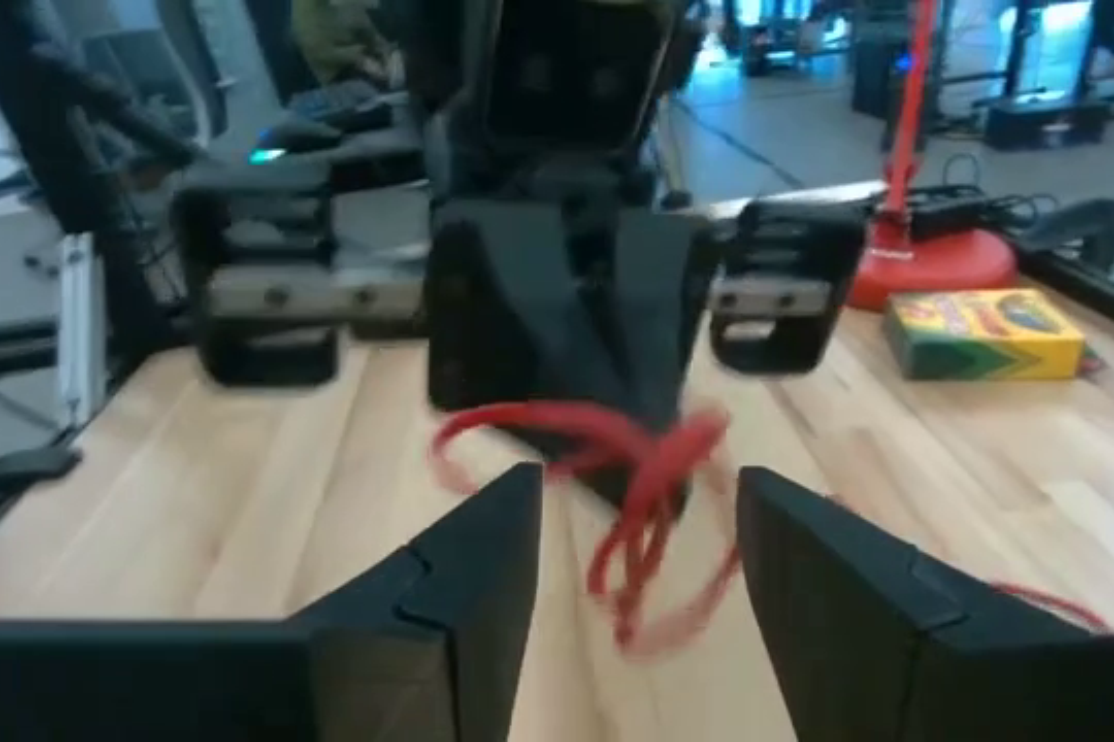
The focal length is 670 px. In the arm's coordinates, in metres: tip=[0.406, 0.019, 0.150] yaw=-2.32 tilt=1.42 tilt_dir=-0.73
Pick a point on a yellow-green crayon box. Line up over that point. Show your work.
Yellow-green crayon box: pixel (968, 336)
Where the gripper would land: below the picture
Offset right in the picture ~ 0.207 m
Offset up in the picture ~ 0.278 m
Picture right, in the arm's axes = (cos(yaw), sin(yaw)) = (cos(-2.32), sin(-2.32)) = (-0.681, -0.732)
Picture up, in the arm's axes = (-sin(yaw), cos(yaw)) = (0.732, -0.681)
Move = offset right * picture right + offset up * picture up = 0.207 * (-0.681, -0.732) + 0.278 * (0.732, -0.681) = (0.063, -0.341) m
Target = tip + move = (0.406, 0.019) + (0.063, -0.341) = (0.469, -0.322) m
Distance to move = sqrt(0.063**2 + (-0.341)**2) = 0.347 m
Lined up already (within 0.02 m)? 0.347 >= 0.02, so no
